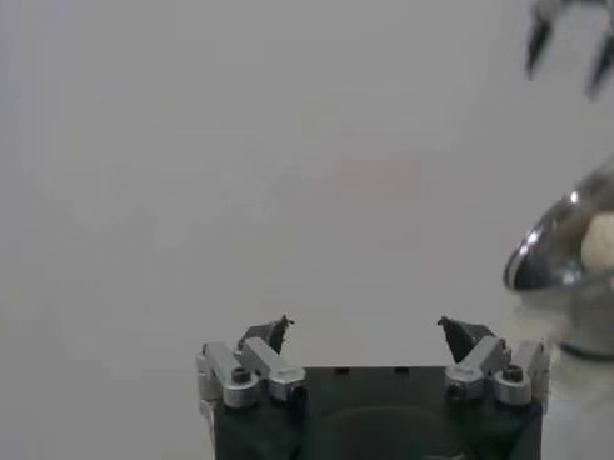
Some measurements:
Between point x=95, y=256 and point x=613, y=278, the one that lies farther from the camera is point x=95, y=256.
Relative to the camera, point x=383, y=136 sits at a depth of 65cm.
Looking through the camera, point x=433, y=349 is about 63cm away.
Along the camera's viewing axis, point x=125, y=371 is 69cm out.
The photo places point x=587, y=95 at a depth of 60cm.
The distance from the camera to point x=353, y=108 is 66cm.
